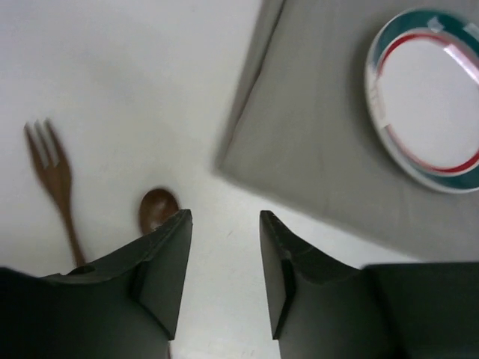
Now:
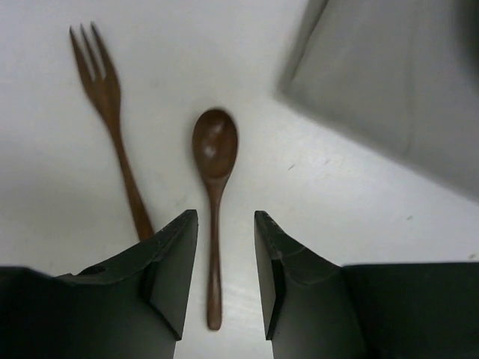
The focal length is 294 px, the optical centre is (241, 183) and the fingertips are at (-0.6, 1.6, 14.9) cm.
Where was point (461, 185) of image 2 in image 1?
[376, 237]
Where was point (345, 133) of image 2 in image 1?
[274, 199]
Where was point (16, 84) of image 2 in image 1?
out of view
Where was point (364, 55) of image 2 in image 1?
[282, 139]
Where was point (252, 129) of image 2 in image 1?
[192, 202]
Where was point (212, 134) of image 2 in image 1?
[157, 210]
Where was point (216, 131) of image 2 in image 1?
[160, 207]
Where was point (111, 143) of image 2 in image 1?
[62, 221]
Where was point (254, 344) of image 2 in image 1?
out of view
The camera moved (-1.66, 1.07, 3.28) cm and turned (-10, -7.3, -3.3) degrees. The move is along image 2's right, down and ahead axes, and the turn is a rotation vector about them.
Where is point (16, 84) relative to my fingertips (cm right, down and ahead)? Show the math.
Match in image 1: out of view, so can't triangulate
Depth ≈ 19.0 cm
Right of the camera ≈ -14.7 cm
Down from the camera ≈ -6.5 cm
From the fingertips = (right, down, depth) − fingertips = (-14.7, -6.5, 19.0) − (-0.6, 1.6, 14.9) = (-14.1, -8.1, 4.1) cm
Between the fingers? no
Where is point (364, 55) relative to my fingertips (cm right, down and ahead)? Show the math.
Match in image 1: (282, 139)
Lens distortion: small
Without the rotation = (282, 139) rotated by (10, 7.3, 3.3) degrees = (328, 86)
Parallax in x = 328 − 364 = -36 px
Pixels from centre = 328 − 241 = 87 px
Depth = (focal length × move right − pixels from centre × move ahead) ÷ parallax = (294 × (-1.66) − 87 × 3.28) ÷ (-36) = (-488.04 − 285.36) ÷ (-36) = -773.4 ÷ (-36) = 21.5 cm
Right of the camera ≈ 9.1 cm
Down from the camera ≈ -9.5 cm
From the fingertips = (right, down, depth) − fingertips = (9.1, -9.5, 21.5) − (-0.6, 1.6, 14.9) = (9.7, -11.1, 6.6) cm
Between the fingers? no
